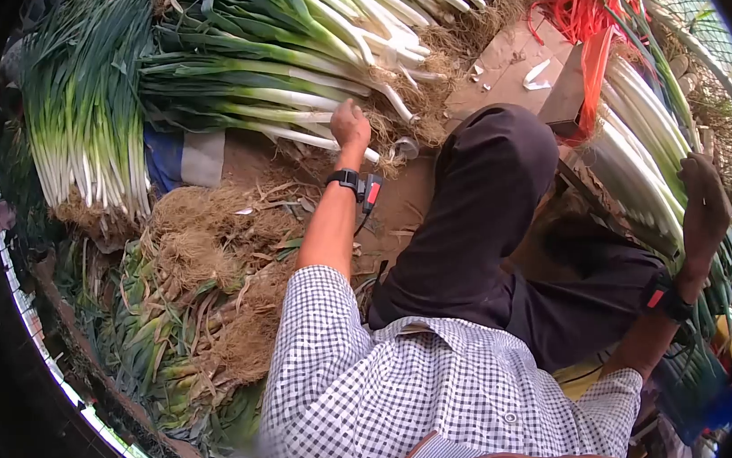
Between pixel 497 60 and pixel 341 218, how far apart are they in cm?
61.1

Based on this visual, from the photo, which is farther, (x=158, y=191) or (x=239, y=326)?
(x=158, y=191)

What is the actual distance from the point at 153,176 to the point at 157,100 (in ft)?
1.13

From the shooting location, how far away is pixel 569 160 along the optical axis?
634 millimetres

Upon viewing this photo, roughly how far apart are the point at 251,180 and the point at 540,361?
2.927 ft

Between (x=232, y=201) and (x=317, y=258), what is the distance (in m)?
0.54

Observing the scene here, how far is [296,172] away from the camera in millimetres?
785

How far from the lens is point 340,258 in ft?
1.31

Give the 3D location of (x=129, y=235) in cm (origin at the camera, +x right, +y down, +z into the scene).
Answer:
(-114.5, 3.0, 96.0)

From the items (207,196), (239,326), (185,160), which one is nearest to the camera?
(239,326)

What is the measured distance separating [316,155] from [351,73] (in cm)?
26.7

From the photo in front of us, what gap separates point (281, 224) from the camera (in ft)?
2.62

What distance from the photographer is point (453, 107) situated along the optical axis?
641 mm

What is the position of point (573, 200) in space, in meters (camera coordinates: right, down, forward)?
(0.601, -0.082, 0.621)

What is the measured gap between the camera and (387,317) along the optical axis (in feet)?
1.45

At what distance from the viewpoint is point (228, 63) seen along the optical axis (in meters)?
0.58

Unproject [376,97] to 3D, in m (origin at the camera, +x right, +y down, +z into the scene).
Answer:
(0.026, -0.315, 0.603)

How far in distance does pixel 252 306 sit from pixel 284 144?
0.47 metres

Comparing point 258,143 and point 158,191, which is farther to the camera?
point 158,191

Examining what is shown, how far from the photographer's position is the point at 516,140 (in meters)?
0.25

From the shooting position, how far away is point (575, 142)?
1.084 feet

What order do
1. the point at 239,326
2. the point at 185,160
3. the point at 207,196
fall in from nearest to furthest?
the point at 239,326, the point at 207,196, the point at 185,160
